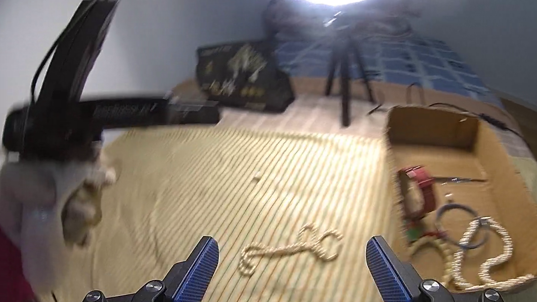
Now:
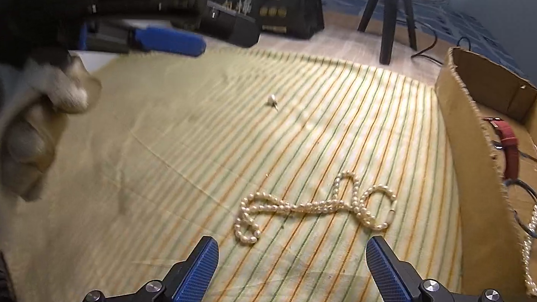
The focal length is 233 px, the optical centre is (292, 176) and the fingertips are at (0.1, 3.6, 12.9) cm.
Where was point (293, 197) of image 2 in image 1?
[273, 245]
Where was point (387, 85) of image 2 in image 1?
[342, 150]
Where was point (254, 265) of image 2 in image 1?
[253, 287]
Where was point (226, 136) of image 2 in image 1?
[227, 206]
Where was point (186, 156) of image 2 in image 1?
[201, 223]
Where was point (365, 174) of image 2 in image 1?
[320, 224]
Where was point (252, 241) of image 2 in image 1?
[250, 273]
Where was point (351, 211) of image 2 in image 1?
[311, 249]
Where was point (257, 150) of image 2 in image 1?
[249, 215]
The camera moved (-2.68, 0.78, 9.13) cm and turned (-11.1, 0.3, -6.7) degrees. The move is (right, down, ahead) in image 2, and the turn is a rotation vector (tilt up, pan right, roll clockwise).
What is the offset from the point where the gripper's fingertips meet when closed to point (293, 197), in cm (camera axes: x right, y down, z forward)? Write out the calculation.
In image 1: (273, 245)
Lens distortion: small
With the camera's turn undone = (273, 245) rotated by (11.1, -0.3, 6.7) degrees = (267, 196)
Disparity in x = 267 - 293 = -26 px
Pixels from centre = 267 - 292 = -25 px
Depth = (focal length * move right - pixels from centre * move ahead) / disparity = (233 * (-2.68) - (-25) * 9.13) / (-26) = (-624.44 - (-228.25)) / (-26) = -396.19 / (-26) = 15.2 cm
Right of the camera = (x - centre x) * depth / focal length = (293 - 292) * 15.2 / 233 = 0.1 cm
Down from the camera = (y - centre y) * depth / focal length = (197 - 176) * 15.2 / 233 = 1.4 cm
Offset = (right, down, depth) - fingertips = (0.1, 1.4, 15.2) - (0.1, 3.6, 12.9) = (0.0, -2.2, 2.3) cm
Between the fingers? no
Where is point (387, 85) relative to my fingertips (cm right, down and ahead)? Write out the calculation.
In image 1: (342, 150)
Lens distortion: too large to triangulate
Estimated depth: about 23.3 cm
Right of the camera: about 10.8 cm
Down from the camera: about -10.3 cm
Offset = (right, down, depth) - fingertips = (10.8, -10.3, 23.3) - (0.1, 3.6, 12.9) = (10.7, -13.9, 10.4) cm
Between the fingers? no
